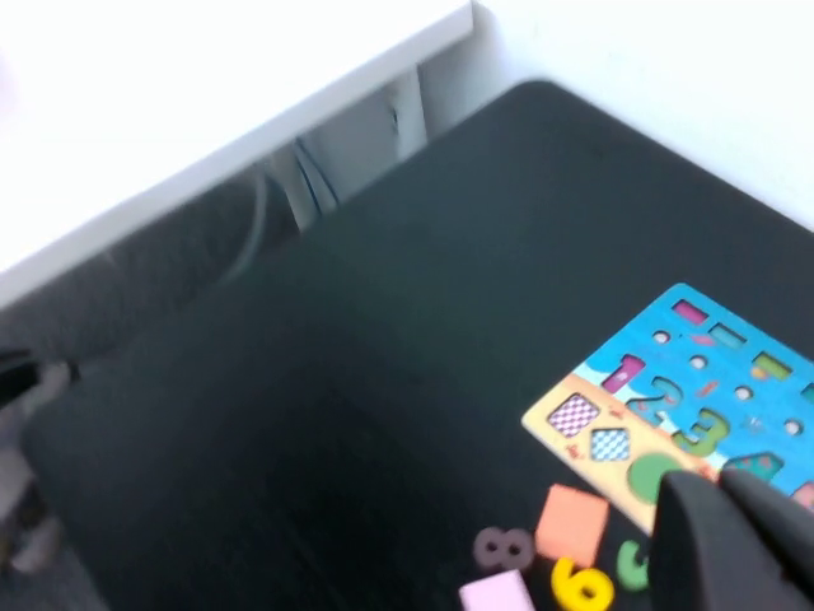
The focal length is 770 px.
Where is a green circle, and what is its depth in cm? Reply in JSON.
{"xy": [645, 474], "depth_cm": 52.3}
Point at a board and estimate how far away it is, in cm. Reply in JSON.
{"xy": [691, 388], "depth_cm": 55.5}
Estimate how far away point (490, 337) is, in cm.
60.6
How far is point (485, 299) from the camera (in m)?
0.630
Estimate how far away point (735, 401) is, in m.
0.545
